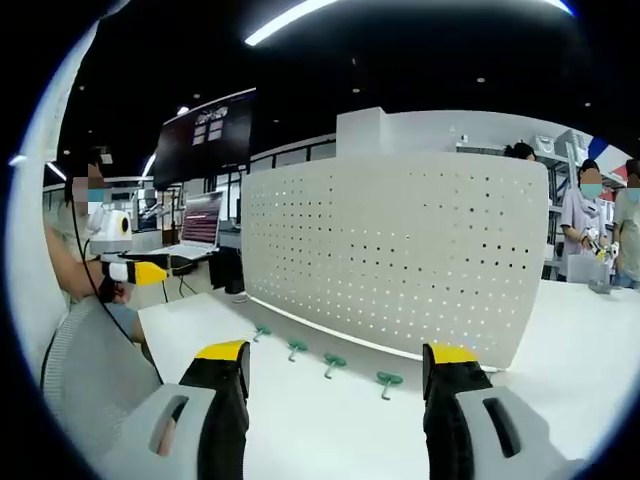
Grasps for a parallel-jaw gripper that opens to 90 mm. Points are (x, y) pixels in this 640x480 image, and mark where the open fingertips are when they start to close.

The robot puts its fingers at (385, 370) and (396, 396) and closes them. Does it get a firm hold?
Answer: Yes

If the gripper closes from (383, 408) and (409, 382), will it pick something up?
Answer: No

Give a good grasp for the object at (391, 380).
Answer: [[374, 394], [400, 371]]

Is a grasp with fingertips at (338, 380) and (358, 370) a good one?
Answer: No

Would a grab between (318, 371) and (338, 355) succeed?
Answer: Yes

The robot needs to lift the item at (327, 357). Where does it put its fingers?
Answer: [[316, 352], [356, 370]]

